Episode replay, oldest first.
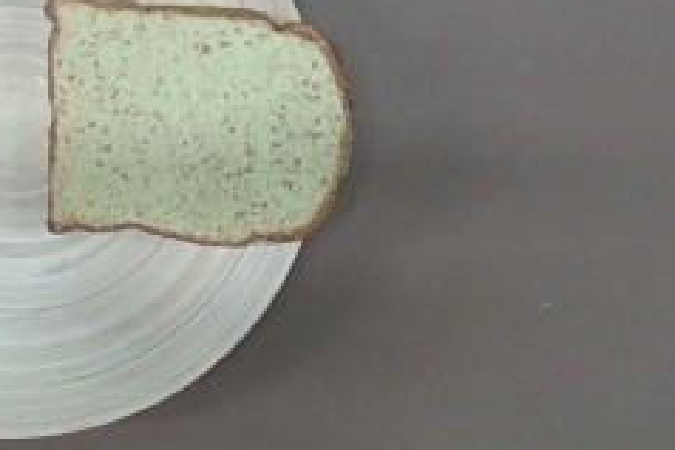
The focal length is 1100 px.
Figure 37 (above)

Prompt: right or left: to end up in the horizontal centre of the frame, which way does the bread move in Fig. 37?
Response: Right

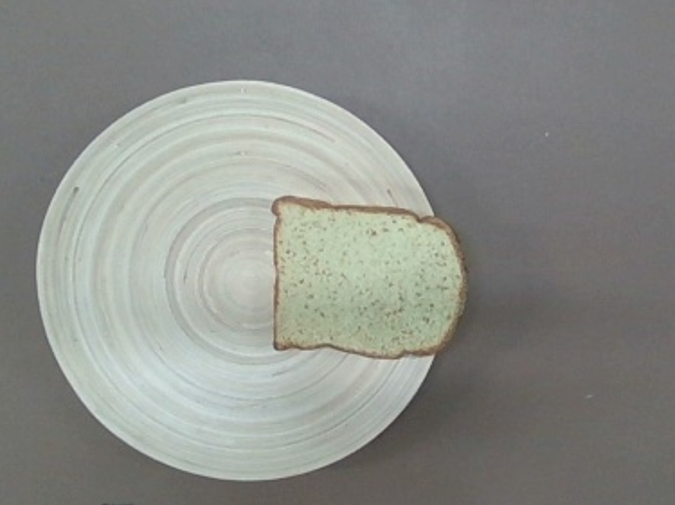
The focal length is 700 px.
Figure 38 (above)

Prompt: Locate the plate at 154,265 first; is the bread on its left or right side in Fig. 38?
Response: Right

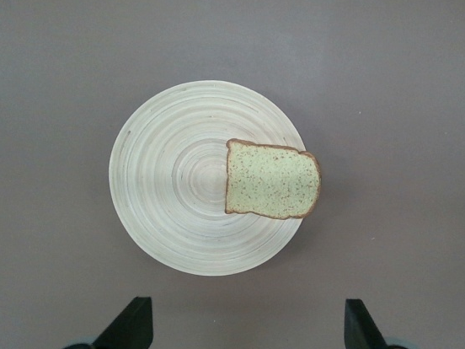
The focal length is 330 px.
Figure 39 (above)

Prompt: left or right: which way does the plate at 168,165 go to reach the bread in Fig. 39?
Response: Right

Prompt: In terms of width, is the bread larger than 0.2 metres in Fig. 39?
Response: Nope

